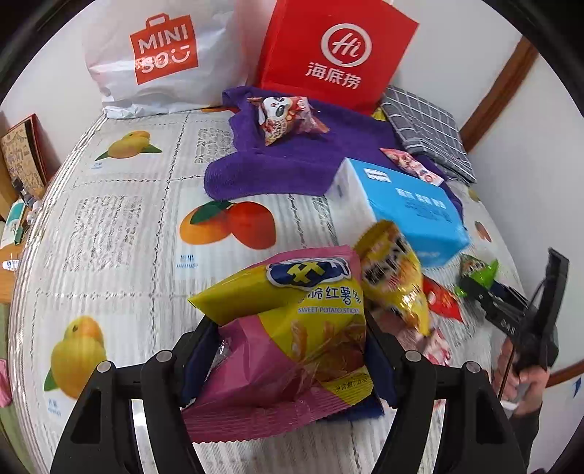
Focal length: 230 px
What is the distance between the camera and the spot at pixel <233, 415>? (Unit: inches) Roughly 2.9 in from the viewpoint.
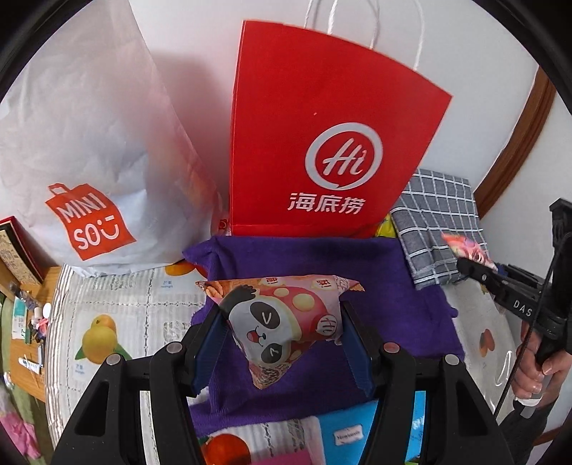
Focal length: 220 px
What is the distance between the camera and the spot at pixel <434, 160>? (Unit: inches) Roughly 14.1 in from the viewpoint.
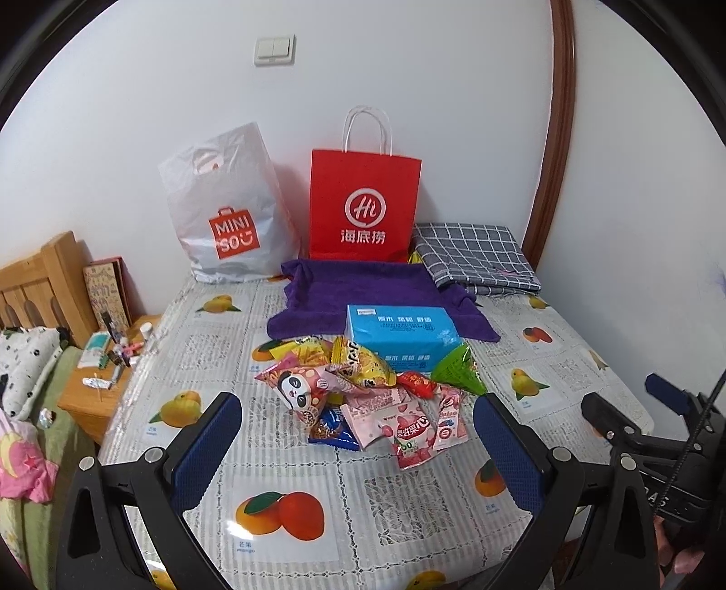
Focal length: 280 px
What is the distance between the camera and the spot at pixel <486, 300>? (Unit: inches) Roughly 23.0 in from the viewpoint.
